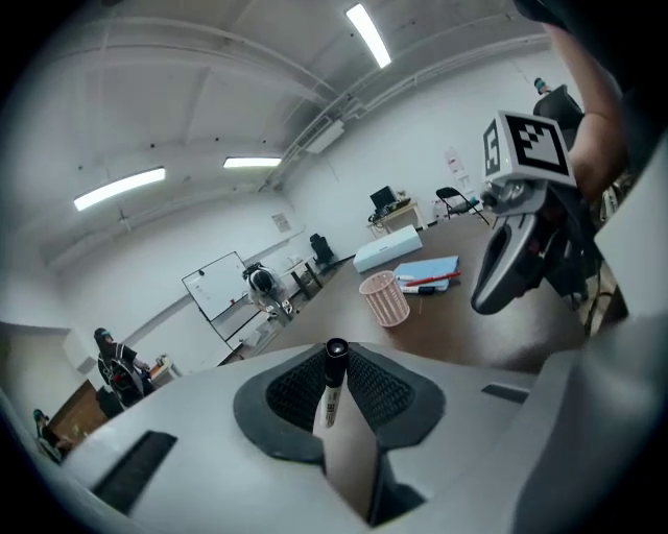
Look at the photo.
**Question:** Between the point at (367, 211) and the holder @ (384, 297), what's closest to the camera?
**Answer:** the holder @ (384, 297)

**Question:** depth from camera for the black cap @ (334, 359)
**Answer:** 0.10 m

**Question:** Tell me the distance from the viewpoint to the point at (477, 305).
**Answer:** 0.12 m

